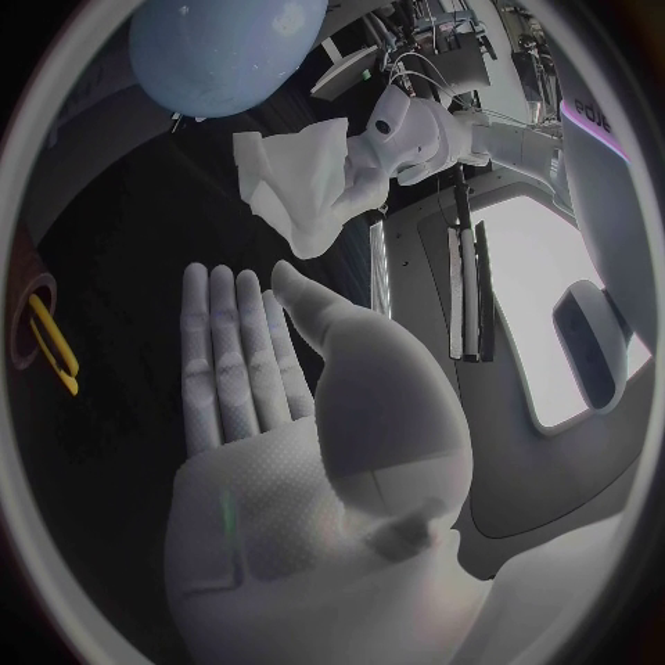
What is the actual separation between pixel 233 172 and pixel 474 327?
3.329ft

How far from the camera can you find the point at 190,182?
0.474 m

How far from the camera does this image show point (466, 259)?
47.7cm

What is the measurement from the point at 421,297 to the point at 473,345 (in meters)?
1.338

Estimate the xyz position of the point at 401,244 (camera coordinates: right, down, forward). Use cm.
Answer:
(92.3, -88.1, 213.7)

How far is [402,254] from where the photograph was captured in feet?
6.715

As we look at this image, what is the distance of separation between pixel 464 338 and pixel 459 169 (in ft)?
1.628

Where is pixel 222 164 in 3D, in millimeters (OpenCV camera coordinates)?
(-447, -573, 594)

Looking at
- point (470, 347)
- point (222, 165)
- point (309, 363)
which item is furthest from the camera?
point (309, 363)

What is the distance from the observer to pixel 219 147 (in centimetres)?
58.0

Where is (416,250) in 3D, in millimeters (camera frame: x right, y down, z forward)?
(1034, -767, 1951)

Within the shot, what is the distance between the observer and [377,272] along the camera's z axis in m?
2.001

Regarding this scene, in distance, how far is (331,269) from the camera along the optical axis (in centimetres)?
126.4

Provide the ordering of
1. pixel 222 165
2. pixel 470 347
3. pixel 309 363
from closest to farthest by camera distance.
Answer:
pixel 470 347
pixel 222 165
pixel 309 363

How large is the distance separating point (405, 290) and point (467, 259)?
4.475 feet

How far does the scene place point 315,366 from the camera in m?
0.985

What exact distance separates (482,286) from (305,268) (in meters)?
0.832

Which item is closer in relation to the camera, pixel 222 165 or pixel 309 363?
pixel 222 165

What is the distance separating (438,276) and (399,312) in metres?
0.506

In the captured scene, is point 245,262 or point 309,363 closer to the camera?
point 245,262

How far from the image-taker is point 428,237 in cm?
192.5

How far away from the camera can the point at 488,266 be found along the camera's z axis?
0.409 meters
